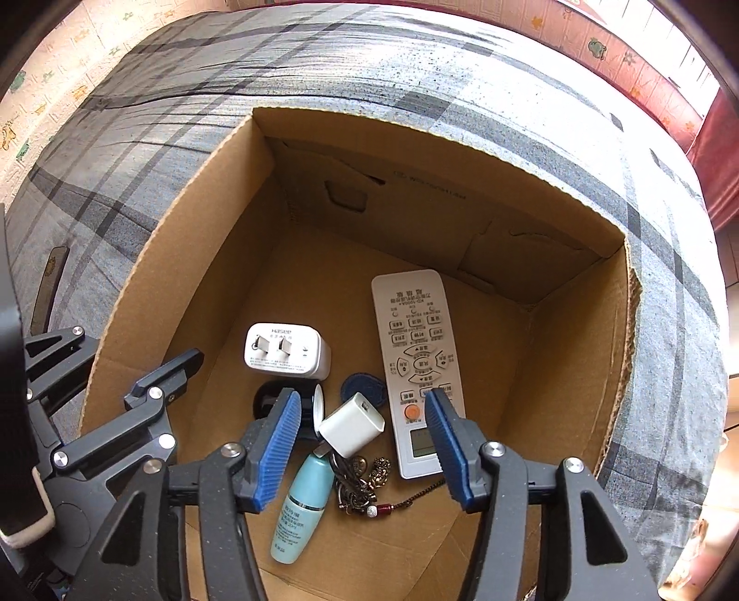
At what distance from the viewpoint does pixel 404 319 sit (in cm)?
17.6

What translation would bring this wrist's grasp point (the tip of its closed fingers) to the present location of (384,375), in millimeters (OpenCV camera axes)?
(12, 0, 58)

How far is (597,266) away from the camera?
115mm

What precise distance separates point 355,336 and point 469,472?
138 mm

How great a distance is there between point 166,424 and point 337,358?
0.118 meters

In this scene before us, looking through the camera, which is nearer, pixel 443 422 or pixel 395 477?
pixel 443 422

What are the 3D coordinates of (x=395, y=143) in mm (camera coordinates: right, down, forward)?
(15, -86, 118)

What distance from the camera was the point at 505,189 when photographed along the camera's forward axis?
11.3 centimetres

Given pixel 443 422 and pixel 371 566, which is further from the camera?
pixel 371 566

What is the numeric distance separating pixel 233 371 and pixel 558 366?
21.5 centimetres

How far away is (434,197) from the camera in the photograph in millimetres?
141

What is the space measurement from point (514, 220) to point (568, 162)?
0.252m

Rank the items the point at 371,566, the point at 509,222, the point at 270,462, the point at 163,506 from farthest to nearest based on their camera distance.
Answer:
1. the point at 371,566
2. the point at 509,222
3. the point at 270,462
4. the point at 163,506

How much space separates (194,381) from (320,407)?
0.315 ft

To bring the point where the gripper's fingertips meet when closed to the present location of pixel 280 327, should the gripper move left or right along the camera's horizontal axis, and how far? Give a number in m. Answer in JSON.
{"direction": "left", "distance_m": 0.047}

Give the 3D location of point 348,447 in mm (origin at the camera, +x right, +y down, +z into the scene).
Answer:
(-9, 73, 152)

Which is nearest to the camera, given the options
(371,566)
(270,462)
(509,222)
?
(270,462)

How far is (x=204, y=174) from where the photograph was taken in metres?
0.114

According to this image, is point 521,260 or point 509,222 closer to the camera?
point 509,222

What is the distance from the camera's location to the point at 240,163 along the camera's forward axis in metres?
0.131

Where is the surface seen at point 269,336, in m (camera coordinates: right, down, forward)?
(-0.051, 0.009, 0.149)

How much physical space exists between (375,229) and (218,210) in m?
0.107

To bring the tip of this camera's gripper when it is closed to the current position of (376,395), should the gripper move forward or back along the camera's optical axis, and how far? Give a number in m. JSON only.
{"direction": "forward", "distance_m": 0.053}

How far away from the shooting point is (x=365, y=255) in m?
0.212

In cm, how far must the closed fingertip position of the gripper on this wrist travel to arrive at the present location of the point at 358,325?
7.7

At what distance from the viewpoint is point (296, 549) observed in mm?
140

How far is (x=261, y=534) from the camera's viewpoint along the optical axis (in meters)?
0.160
